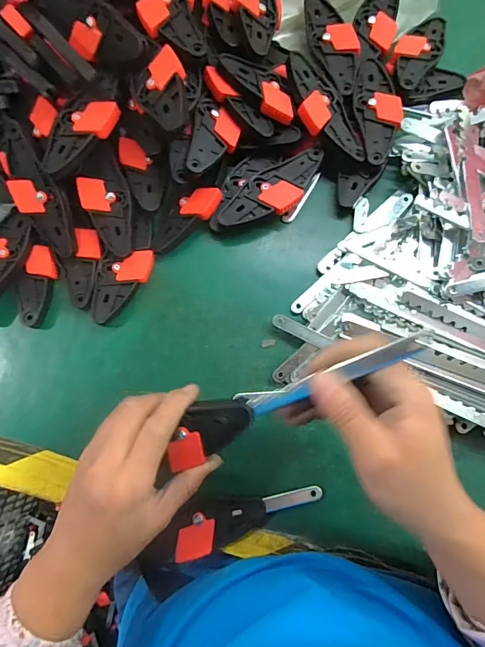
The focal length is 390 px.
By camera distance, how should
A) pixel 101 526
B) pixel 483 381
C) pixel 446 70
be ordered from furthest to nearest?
pixel 446 70 > pixel 483 381 > pixel 101 526

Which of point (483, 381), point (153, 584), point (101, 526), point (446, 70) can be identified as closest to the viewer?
point (101, 526)

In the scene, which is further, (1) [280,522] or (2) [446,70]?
(2) [446,70]

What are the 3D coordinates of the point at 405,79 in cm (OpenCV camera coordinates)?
(16.7, -24.9, 38.8)

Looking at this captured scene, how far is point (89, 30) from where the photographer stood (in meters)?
0.34

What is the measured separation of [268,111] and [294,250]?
0.14 meters

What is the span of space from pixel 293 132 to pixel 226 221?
11.3cm

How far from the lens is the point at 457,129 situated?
369 millimetres

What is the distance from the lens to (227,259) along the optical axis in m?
0.39

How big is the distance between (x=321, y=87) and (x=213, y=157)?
13.2 centimetres

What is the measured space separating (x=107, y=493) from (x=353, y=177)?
358 mm

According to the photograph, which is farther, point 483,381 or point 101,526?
point 483,381

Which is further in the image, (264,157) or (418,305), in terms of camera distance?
(264,157)

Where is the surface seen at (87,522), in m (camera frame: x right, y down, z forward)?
(-0.103, 0.132, 0.261)

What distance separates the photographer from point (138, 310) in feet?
1.26

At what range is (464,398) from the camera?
0.34 m

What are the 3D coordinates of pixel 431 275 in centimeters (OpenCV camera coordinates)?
(18.1, -4.6, 36.6)

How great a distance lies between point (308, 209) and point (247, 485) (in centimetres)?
28.2

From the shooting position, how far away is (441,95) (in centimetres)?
41.0

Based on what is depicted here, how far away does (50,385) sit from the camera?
1.231 feet

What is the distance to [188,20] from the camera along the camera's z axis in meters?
0.36

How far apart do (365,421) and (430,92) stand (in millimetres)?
378

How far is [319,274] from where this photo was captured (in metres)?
0.39
